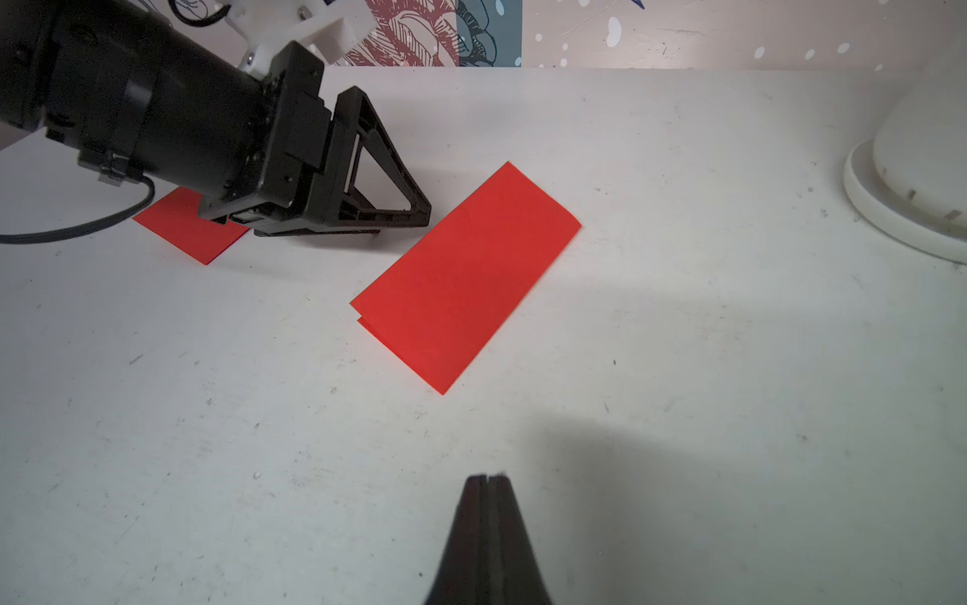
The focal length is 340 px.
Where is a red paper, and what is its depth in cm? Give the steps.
Location: (444, 297)
Edges: (426, 234), (513, 310)
Size in pixels = √((513 − 426)² + (310 − 234)²) = 116 px
Real size ≈ 7.3 cm
Distance = focal length × real size / size in pixels = 340 × 7.3 / 116 = 21.4 cm
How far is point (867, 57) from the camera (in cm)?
37.5
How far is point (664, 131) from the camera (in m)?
0.311
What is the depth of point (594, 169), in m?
0.287
